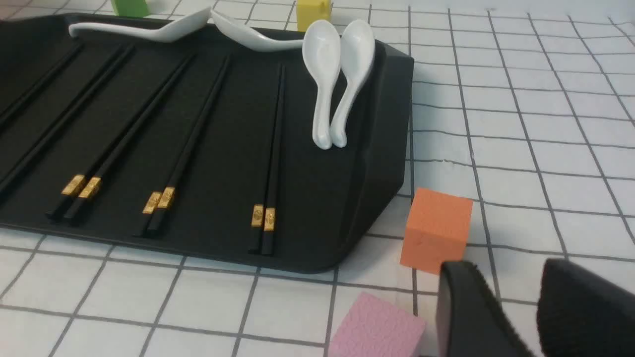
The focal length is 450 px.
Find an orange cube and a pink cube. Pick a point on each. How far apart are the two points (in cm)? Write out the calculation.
Orange cube: pixel (436, 228), depth ~ 26.9 cm
Pink cube: pixel (376, 327), depth ~ 23.3 cm
Difference across the image ~ 6.2 cm
Depth difference = 26.9 - 23.3 = 3.6 cm
Straight-line distance = sqrt(difference across the image**2 + depth difference**2) = sqrt(6.2**2 + 3.6**2) = 7.2 cm
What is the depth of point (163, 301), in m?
0.28
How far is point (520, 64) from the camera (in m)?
0.49
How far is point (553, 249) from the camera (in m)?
0.31
